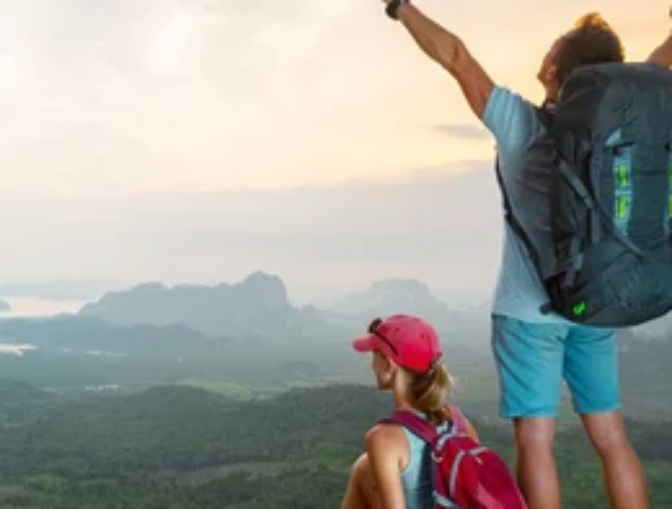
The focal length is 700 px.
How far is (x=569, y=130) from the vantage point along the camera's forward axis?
10.3 feet

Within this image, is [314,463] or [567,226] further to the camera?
[314,463]

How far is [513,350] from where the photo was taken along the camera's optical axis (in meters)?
3.39

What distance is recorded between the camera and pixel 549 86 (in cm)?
355

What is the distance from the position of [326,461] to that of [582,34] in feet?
264

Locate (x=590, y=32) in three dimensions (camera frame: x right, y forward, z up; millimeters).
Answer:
(1065, 3486, 982)

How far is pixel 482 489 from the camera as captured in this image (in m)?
3.00

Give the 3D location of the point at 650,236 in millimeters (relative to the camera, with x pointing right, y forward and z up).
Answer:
(1204, 3210, 66)

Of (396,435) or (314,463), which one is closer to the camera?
(396,435)

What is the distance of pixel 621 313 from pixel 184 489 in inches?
3139

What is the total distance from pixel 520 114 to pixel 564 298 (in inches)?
31.6

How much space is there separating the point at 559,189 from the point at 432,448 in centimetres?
117

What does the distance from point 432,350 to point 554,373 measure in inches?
24.0

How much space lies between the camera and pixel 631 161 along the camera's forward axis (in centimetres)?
316

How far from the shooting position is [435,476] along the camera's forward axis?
10.0ft

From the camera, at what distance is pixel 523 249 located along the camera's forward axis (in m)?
3.39

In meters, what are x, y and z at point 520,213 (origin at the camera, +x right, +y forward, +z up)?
(0.75, 3.34, 0.17)

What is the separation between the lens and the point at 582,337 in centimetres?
349

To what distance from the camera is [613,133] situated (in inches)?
123

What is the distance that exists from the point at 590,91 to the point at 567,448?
3363 inches
